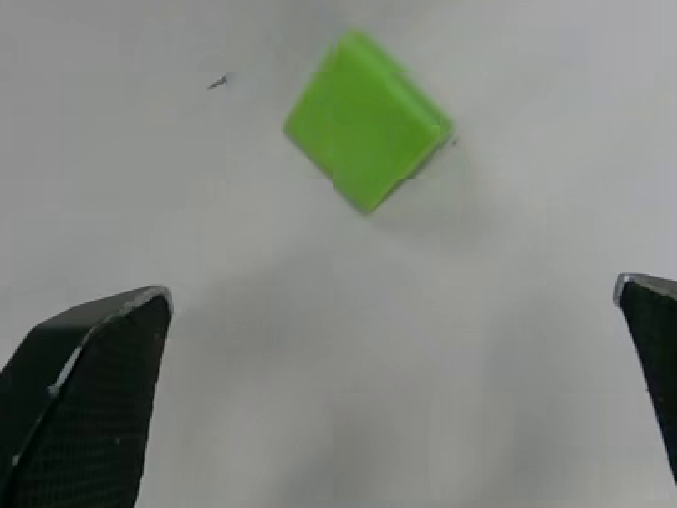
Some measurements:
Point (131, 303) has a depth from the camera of 3.4 inches.
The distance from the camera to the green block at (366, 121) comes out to 5.6 inches.
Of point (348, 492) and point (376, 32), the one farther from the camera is point (376, 32).
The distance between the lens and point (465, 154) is 6.2 inches.
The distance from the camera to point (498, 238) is 6.1 inches.
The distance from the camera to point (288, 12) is 6.2 inches.
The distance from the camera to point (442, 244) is 6.0 inches.
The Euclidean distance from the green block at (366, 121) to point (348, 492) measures 3.1 inches.
